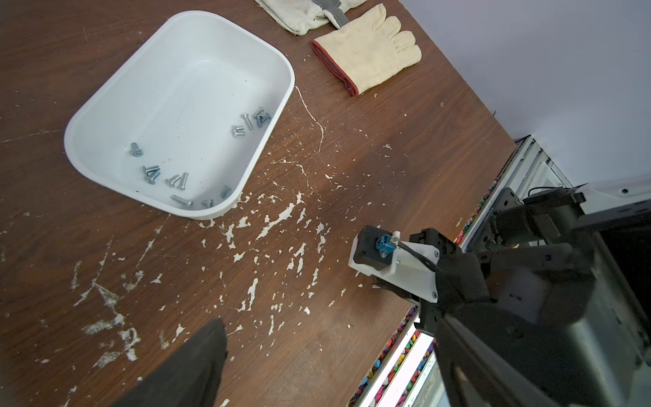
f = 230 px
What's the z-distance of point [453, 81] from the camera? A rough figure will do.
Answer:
55 cm.
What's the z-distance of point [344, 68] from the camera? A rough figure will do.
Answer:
41 cm.
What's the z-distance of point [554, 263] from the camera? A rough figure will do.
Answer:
14 cm.
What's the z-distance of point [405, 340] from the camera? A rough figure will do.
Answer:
33 cm.
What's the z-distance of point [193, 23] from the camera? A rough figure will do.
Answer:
30 cm.
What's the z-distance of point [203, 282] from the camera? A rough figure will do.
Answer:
26 cm.
